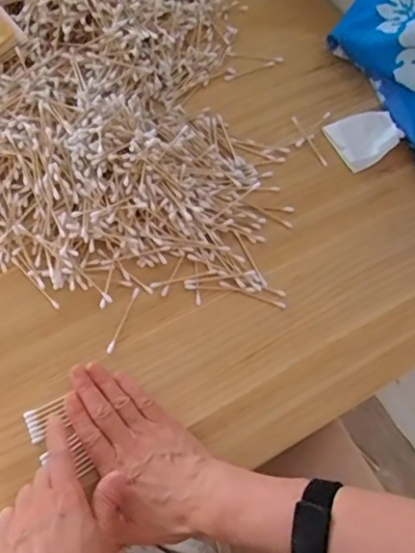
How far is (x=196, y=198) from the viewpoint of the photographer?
0.55 meters

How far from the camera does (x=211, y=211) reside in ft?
1.82

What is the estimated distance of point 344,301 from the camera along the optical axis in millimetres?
551

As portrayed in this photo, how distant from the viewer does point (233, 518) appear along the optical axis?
399mm

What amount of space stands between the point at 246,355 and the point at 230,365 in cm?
1.9

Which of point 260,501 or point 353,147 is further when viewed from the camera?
point 353,147

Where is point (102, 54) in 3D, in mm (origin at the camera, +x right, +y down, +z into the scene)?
(-116, -245, 576)

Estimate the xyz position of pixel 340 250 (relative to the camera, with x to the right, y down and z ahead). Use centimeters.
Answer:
(13.0, -2.6, 56.8)

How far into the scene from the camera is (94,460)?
0.44 m

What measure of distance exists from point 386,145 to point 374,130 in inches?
1.01

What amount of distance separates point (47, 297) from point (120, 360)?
9.2 centimetres

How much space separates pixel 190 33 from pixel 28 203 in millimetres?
296

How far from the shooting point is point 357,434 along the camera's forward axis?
97.7cm

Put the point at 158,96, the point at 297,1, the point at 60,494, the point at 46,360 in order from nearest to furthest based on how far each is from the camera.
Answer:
the point at 60,494
the point at 46,360
the point at 158,96
the point at 297,1

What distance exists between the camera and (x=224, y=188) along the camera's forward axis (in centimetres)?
57.1

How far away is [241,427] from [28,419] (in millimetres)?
188

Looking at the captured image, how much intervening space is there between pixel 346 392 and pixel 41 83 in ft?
1.42

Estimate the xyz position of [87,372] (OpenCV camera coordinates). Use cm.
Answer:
(-10.8, 8.5, 47.0)

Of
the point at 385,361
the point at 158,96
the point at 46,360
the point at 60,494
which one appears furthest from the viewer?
the point at 158,96

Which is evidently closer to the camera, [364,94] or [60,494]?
[60,494]

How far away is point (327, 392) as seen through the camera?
527 millimetres

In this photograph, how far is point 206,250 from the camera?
54.2 centimetres

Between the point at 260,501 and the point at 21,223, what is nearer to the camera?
the point at 260,501
